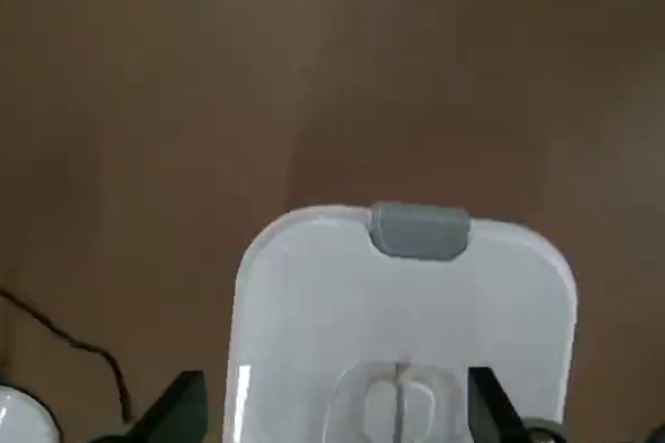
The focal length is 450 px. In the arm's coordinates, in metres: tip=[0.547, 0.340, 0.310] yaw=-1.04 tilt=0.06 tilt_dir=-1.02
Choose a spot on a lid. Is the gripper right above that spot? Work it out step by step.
Lid: at (367, 310)
Spot straight below the gripper: (339, 273)
Gap right in the image ≈ 0.018 m
Gap up in the image ≈ -0.026 m
Image right, in the arm's axes = (cos(yaw), sin(yaw)) = (cos(-1.04), sin(-1.04)) = (0.506, -0.862)
Image up, in the arm's axes = (-sin(yaw), cos(yaw)) = (0.862, 0.506)
Move = gap right × image right + gap up × image up = 0.018 × (0.506, -0.862) + (-0.026) × (0.862, 0.506) = (-0.013, -0.029) m
Target = tip + move = (0.547, 0.340) + (-0.013, -0.029) = (0.534, 0.311) m
Distance to move = √((-0.013)² + (-0.029)²) = 0.032 m
Lined up (within 0.02 m)? 0.032 ≥ 0.02, so no
